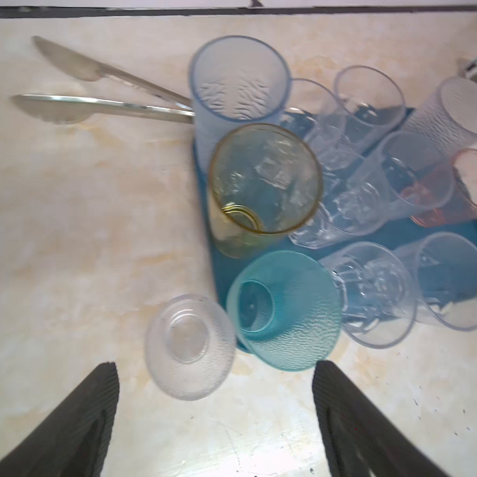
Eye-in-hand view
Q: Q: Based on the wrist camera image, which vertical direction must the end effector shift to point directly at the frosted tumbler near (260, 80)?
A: Up.
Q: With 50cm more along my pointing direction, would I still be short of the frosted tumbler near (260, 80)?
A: No.
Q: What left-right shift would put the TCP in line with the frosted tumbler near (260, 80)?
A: 4.6cm right.
